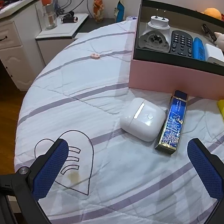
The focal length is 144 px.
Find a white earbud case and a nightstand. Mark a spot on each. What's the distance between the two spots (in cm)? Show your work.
White earbud case: at (141, 118), depth ≈ 14.0 cm
Nightstand: at (60, 36), depth ≈ 78.6 cm
Offset in the image plane ≈ 60.3 cm
Depth offset = 78.6 - 14.0 = 64.6 cm
Distance = √(offset in the image plane² + depth offset²) = √(60.3² + 64.6²) = 88.4 cm
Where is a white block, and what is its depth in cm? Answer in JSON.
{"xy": [215, 54], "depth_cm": 21.5}
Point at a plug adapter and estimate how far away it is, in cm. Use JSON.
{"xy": [157, 34], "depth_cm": 21.5}
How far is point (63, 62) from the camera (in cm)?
20.6
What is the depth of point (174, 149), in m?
0.13
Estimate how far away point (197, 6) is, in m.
0.88
